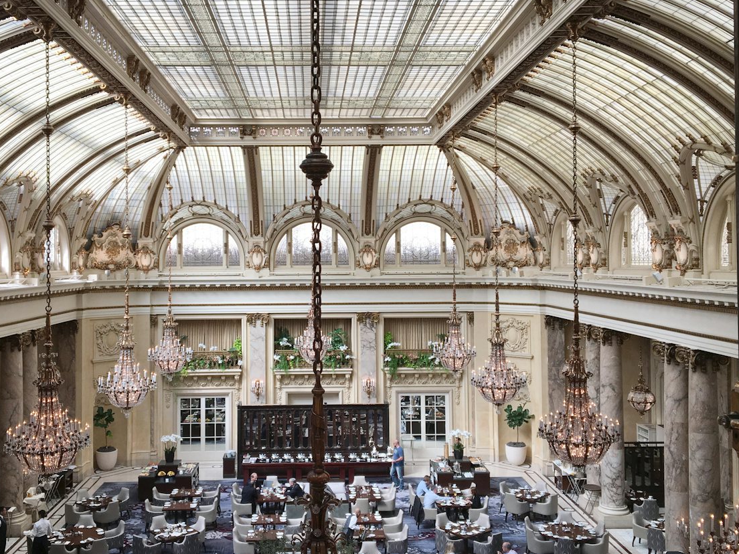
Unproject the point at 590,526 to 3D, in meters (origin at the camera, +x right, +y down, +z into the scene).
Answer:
(5.60, 6.36, 19.75)

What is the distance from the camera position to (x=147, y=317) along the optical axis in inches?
1014

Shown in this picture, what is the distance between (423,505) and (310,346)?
5339 millimetres

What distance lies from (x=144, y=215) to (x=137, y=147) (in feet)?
12.7

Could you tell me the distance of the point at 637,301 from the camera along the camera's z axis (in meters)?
17.4

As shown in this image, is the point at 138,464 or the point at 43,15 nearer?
the point at 43,15

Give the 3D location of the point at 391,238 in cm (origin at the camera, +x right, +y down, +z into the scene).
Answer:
(77, -139, 2712)

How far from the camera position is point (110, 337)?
25.0 m

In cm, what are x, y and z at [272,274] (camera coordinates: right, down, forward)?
(-343, -8, 2628)

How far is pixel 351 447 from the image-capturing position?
25.4 meters

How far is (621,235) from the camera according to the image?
65.5 ft

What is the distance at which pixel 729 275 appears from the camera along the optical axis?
49.6 ft

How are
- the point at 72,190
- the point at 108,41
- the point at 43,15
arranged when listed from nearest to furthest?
1. the point at 43,15
2. the point at 108,41
3. the point at 72,190

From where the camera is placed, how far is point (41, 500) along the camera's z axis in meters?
19.5

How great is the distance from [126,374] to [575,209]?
9899mm

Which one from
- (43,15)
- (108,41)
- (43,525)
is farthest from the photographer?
(43,525)

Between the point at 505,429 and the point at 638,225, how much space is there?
9.77m

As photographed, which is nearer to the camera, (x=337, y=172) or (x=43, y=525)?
(x=43, y=525)

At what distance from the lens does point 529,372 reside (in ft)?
83.1

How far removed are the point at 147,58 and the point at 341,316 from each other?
13.2 meters

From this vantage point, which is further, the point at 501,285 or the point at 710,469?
the point at 501,285

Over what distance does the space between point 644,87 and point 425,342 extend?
14.4m

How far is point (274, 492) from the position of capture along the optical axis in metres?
20.8
